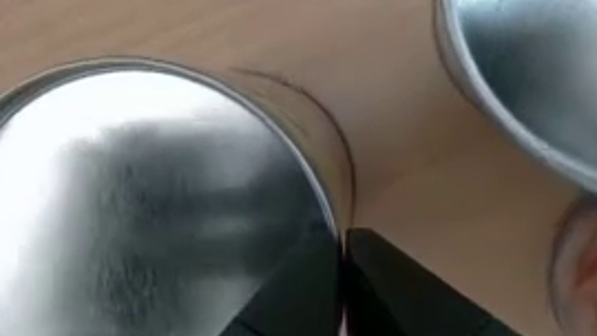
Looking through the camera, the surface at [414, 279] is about 88 millimeters away.
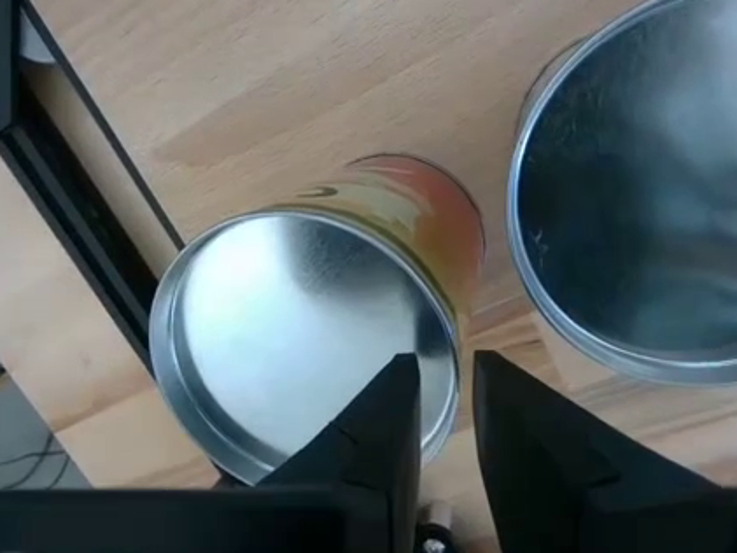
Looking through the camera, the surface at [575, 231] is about 98 millimeters away.
